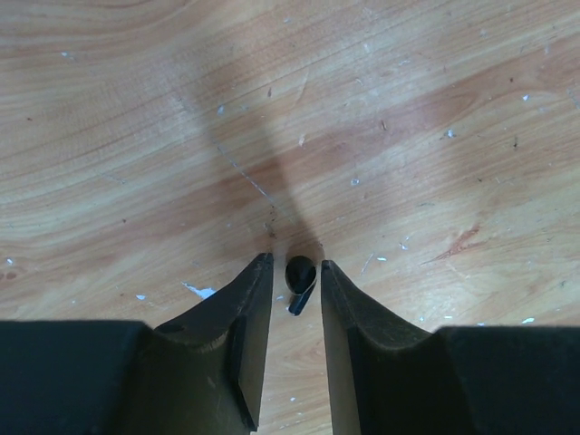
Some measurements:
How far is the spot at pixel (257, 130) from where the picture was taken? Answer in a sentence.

I'd estimate 0.125 m.

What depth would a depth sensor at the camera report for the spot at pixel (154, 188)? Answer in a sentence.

I'd estimate 0.132 m.

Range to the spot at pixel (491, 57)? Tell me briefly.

0.121 m, roughly.

